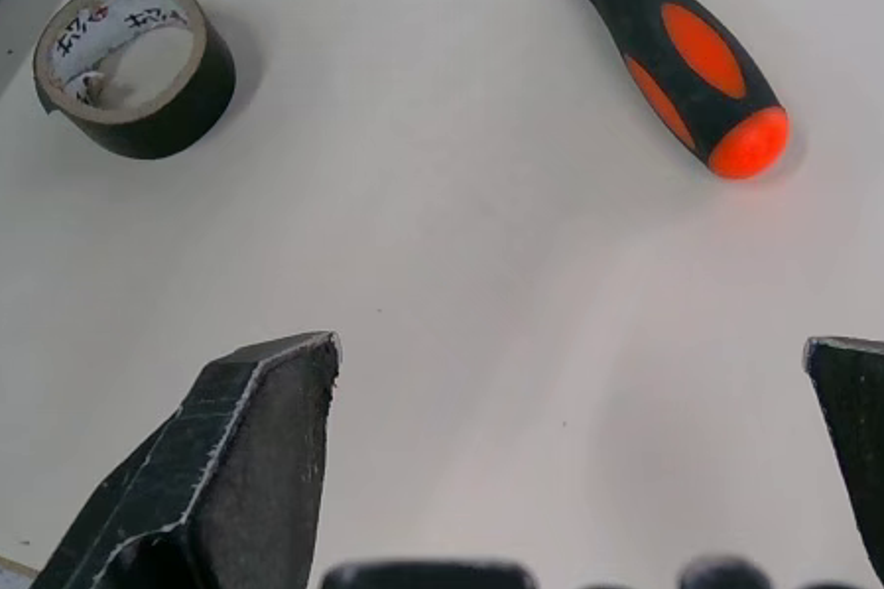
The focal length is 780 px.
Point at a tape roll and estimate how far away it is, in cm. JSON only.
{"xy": [125, 6], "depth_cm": 24.3}
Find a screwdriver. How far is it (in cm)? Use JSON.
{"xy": [688, 65], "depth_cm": 20.7}
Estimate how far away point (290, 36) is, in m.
0.242
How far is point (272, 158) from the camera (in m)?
0.230
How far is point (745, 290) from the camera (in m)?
0.202
